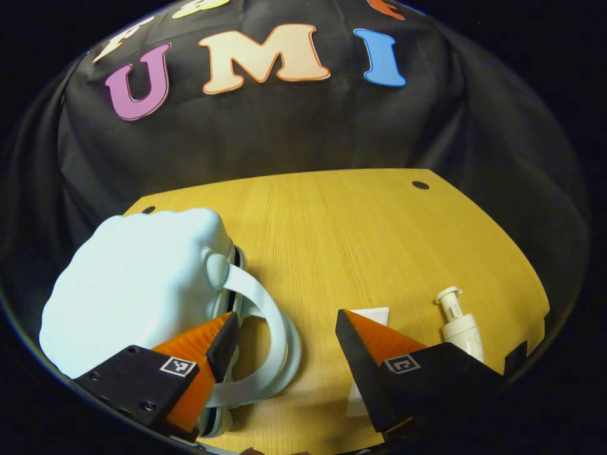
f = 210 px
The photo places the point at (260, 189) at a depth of 549 millimeters.
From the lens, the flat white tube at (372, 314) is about 225 millimeters away.
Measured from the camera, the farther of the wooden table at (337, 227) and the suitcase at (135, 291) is the wooden table.
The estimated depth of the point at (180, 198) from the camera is 553 millimeters.
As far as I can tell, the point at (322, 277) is 291 millimeters from the camera.
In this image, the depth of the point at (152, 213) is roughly 497 millimeters.
